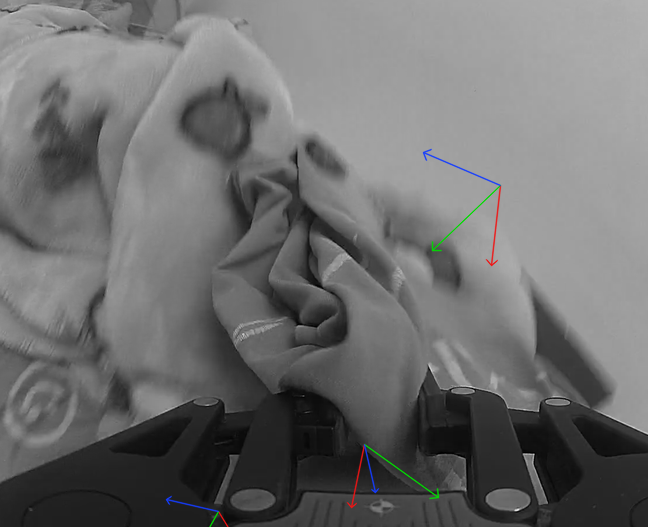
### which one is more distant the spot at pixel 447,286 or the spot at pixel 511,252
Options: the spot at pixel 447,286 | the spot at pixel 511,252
the spot at pixel 511,252

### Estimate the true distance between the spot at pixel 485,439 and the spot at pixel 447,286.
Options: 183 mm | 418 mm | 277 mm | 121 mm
277 mm

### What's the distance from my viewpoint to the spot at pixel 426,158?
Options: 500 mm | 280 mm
500 mm

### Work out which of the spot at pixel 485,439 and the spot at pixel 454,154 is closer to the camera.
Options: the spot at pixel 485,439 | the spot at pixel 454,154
the spot at pixel 485,439

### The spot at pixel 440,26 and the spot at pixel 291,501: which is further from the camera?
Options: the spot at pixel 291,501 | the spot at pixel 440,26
the spot at pixel 440,26

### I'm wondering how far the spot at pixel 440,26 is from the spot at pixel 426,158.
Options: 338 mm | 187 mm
187 mm

